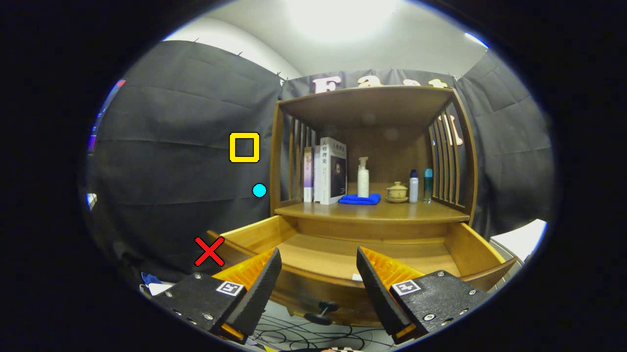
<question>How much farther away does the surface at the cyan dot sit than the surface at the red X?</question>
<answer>roughly 31.9cm</answer>
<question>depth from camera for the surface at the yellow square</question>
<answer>roughly 97.7cm</answer>
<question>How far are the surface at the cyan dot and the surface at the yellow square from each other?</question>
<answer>roughly 35.6cm</answer>
